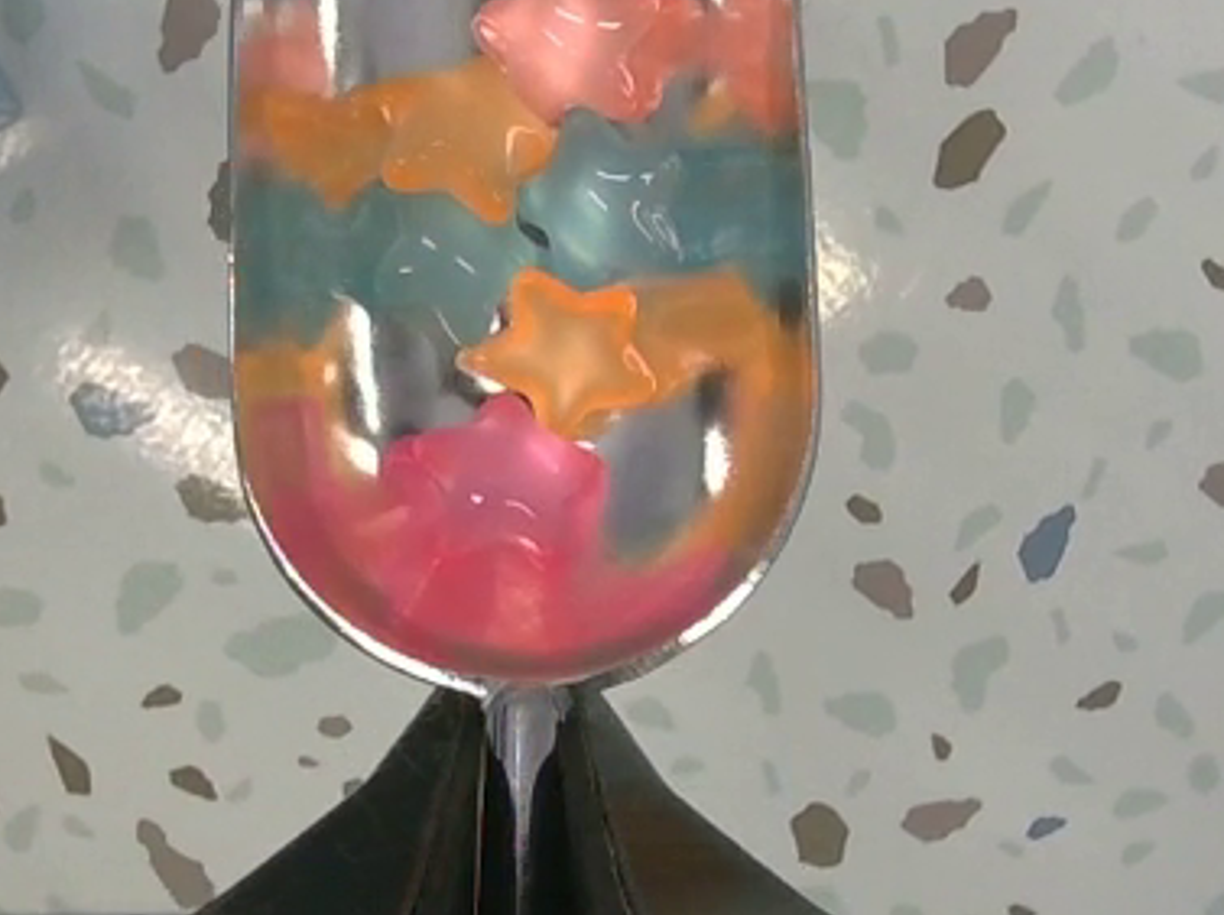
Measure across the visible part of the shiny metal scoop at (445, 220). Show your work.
Actual size ~ 5.8 cm
Edge pixels: (235, 220), (810, 220)
Size in the image = 810 - 235 = 575 px
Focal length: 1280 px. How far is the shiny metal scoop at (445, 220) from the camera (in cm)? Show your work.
Depth = focal length * actual size / size in the image = 1280 * 5.8 / 575 = 12.9 cm
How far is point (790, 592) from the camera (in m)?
0.33
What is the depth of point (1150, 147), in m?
0.30
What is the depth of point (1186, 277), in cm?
31.2
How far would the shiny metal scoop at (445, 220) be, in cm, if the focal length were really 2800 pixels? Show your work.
Depth = focal length * actual size / size in the image = 2800 * 5.8 / 575 = 28.2 cm
